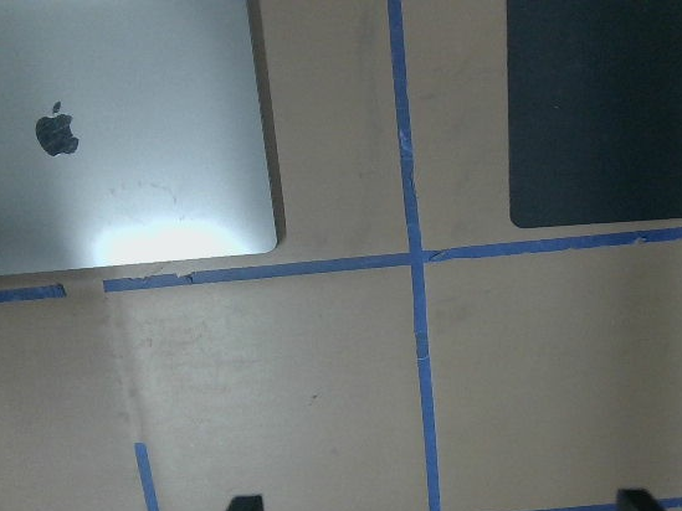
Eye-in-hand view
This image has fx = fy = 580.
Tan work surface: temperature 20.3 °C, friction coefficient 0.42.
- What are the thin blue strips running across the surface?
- Blue tape
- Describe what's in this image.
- A silver Apple laptop and a flat black rectangular item sit on a tan surface marked off with blue tape lines.
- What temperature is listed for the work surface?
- 20.3 °C
- right of the claw: the notebook at 117,123? Reply YES or NO.
- NO.
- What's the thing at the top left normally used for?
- It's used for computing tasks like browsing, writing and coding.
